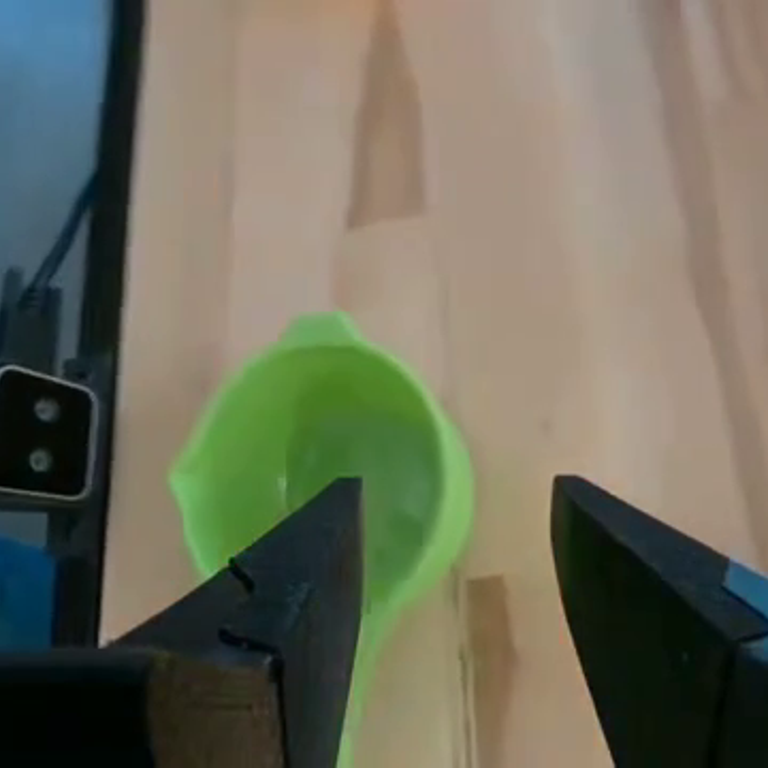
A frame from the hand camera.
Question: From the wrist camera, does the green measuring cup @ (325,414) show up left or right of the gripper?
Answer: left

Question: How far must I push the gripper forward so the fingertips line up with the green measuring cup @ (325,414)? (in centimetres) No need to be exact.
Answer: 12

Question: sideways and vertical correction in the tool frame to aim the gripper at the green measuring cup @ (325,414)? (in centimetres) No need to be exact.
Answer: 4 to the left and 3 down

